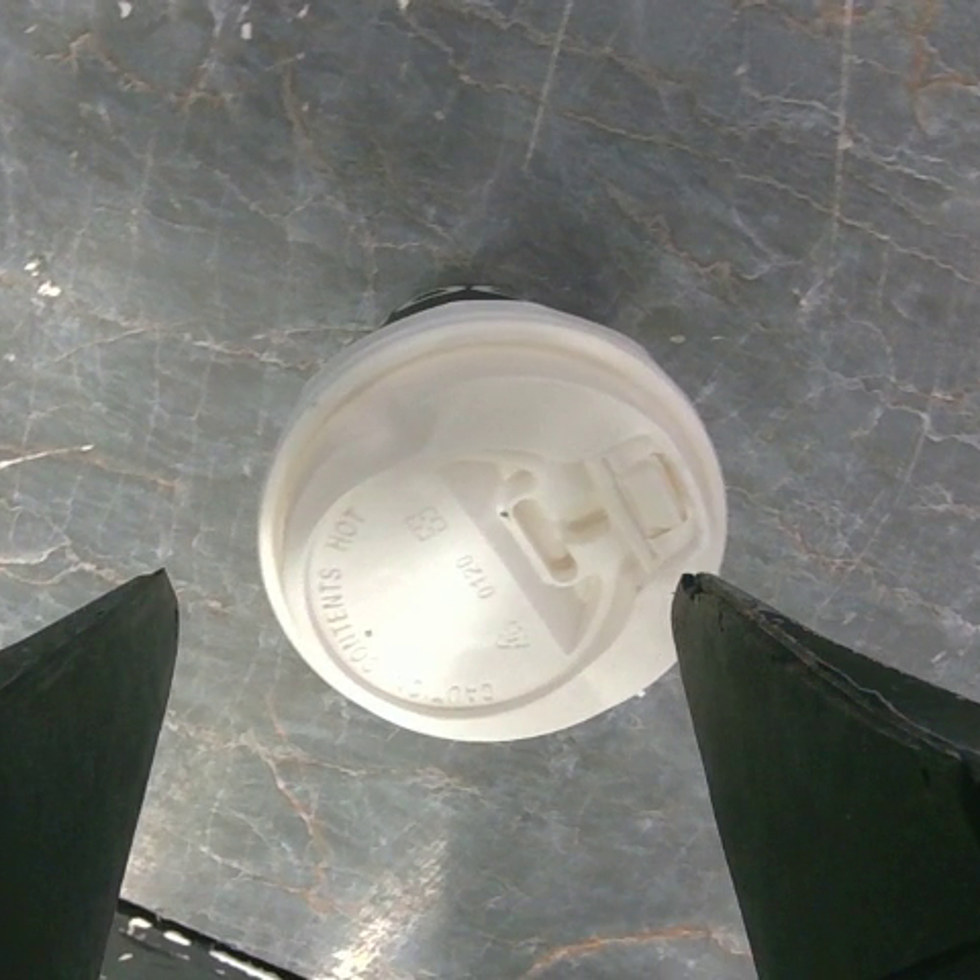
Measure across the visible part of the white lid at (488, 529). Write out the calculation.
Real size ≈ 8.4 cm
Opposite edges: (410, 727), (573, 319)
Size in the image = √((573 − 410)² + (727 − 319)²) = 439 px
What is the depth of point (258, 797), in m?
0.33
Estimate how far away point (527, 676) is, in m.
0.17
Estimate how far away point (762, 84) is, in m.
0.24
